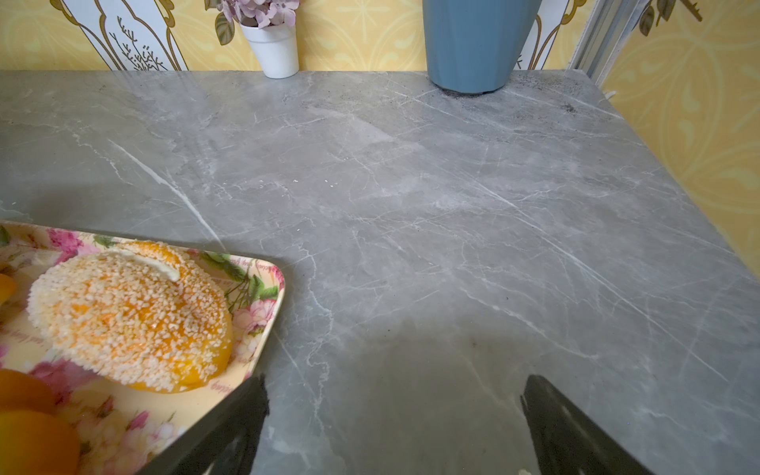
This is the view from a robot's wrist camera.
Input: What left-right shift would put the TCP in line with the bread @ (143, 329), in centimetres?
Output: left by 12.2cm
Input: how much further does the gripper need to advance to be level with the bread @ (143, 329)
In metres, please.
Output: 0.035m
